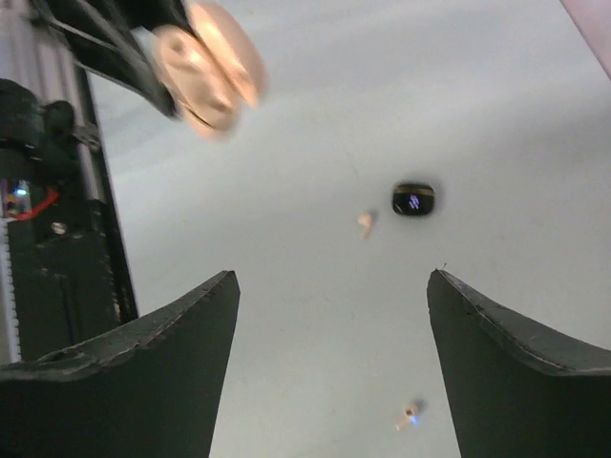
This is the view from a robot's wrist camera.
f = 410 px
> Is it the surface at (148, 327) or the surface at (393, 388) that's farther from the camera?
The surface at (393, 388)
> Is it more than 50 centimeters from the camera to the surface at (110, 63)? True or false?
False
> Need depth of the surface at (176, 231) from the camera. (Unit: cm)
Roughly 53.4 centimeters
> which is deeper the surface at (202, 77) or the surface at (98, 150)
The surface at (98, 150)
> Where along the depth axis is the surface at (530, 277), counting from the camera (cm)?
Roughly 48.3 centimeters
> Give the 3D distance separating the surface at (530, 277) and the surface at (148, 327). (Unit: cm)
Roughly 50.0 centimeters
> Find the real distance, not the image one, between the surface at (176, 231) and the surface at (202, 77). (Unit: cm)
Roughly 37.0 centimeters
